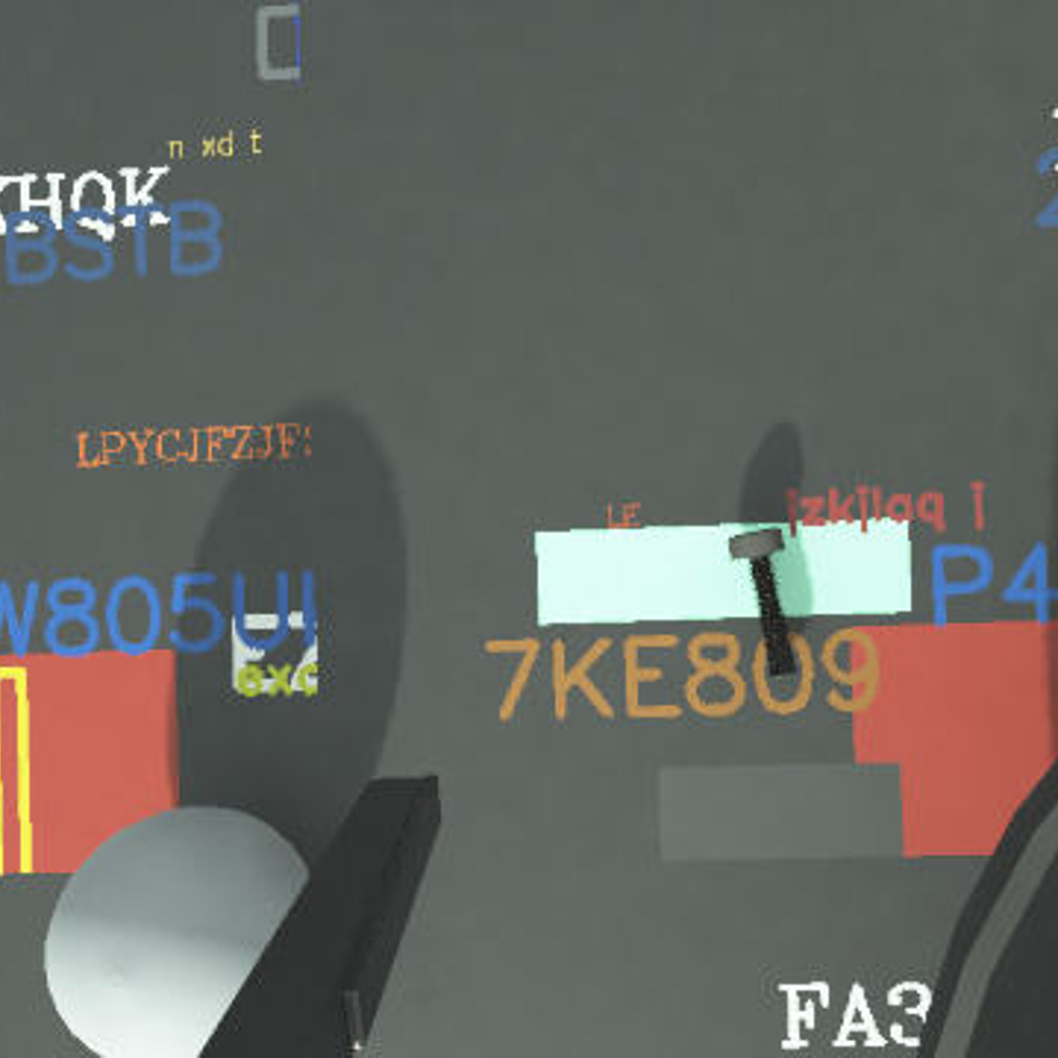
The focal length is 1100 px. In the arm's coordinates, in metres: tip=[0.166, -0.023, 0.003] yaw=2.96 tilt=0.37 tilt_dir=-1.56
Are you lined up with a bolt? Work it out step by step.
Bolt: at (765, 595)
Going straight down, the gripper lands at: (848, 705)
Offset right in the image: about -0.014 m
Offset up in the image: about 0.020 m
Image right, in the arm's axes = (cos(yaw), sin(yaw)) = (cos(2.96), sin(2.96)) = (-0.984, 0.181)
Image up, in the arm's axes = (-sin(yaw), cos(yaw)) = (-0.181, -0.984)
Move = offset right * image right + offset up * image up = -0.014 * (-0.984, 0.181) + 0.020 * (-0.181, -0.984) = (0.010, -0.022) m
Goal = tip + move = (0.166, -0.023) + (0.010, -0.022) = (0.176, -0.045) m
Length of the move = sqrt(0.010^2 + (-0.022)^2) = 0.024 m
Lined up (within 0.02 m)? 0.024 >= 0.02, so no
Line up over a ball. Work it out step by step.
Ball: at (168, 930)
Going straight down, the gripper lands at: (848, 705)
Offset right in the image: about -0.101 m
Offset up in the image: about -0.028 m
Image right, in the arm's axes = (cos(yaw), sin(yaw)) = (cos(2.96), sin(2.96)) = (-0.984, 0.181)
Image up, in the arm's axes = (-sin(yaw), cos(yaw)) = (-0.181, -0.984)
Move = offset right * image right + offset up * image up = -0.101 * (-0.984, 0.181) + (-0.028) * (-0.181, -0.984) = (0.104, 0.009) m
Goal = tip + move = (0.166, -0.023) + (0.104, 0.009) = (0.270, -0.014) m
Length of the move = sqrt(0.104^2 + 0.009^2) = 0.104 m
Lined up already (within 0.02 m)? 0.104 >= 0.02, so no
